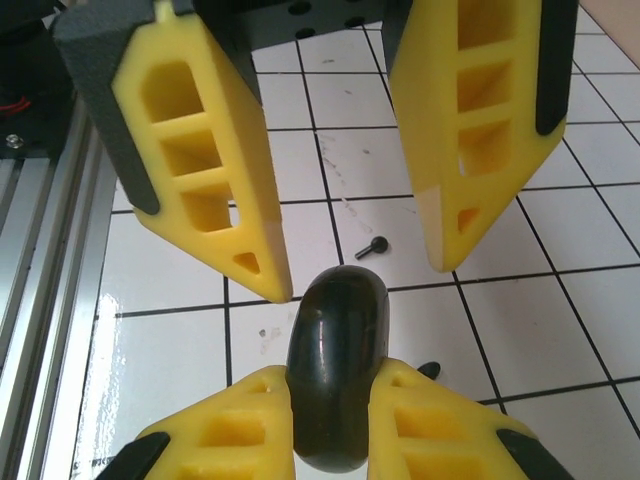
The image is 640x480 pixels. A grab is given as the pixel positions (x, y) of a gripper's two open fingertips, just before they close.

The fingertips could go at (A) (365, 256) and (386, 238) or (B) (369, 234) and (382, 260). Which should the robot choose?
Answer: B

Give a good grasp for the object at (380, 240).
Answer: [[362, 223], [390, 272]]

